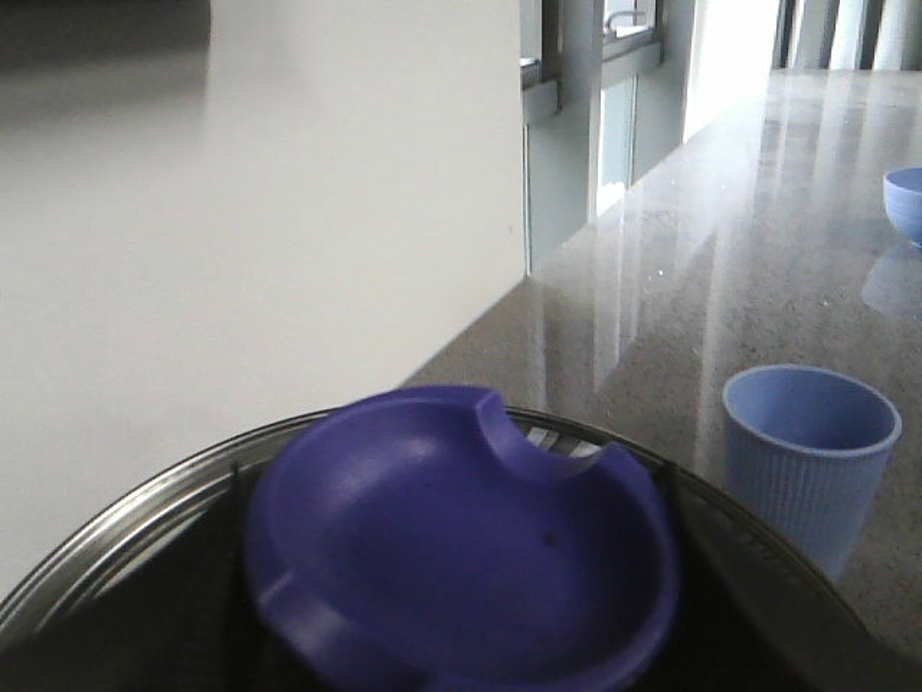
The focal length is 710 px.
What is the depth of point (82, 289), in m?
0.342
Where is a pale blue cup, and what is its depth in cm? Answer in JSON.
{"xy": [811, 433], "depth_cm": 39.9}
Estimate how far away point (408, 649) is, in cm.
8.4
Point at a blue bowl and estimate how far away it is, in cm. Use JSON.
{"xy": [427, 551], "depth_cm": 9.5}
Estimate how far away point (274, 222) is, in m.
0.446
